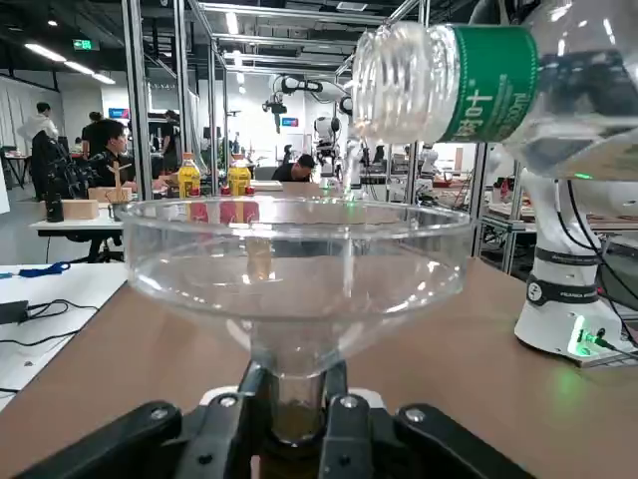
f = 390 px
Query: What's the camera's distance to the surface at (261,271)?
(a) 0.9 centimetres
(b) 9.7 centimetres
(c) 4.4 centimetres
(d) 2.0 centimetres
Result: (b)
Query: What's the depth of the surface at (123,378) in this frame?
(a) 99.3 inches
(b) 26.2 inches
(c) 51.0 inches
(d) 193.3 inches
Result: (b)
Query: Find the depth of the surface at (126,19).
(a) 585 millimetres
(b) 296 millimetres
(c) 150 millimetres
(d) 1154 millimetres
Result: (d)
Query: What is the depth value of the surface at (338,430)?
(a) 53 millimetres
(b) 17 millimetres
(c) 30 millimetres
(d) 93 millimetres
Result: (d)
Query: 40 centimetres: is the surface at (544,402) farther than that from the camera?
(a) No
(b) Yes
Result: (b)
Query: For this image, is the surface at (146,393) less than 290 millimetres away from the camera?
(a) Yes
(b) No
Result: (b)
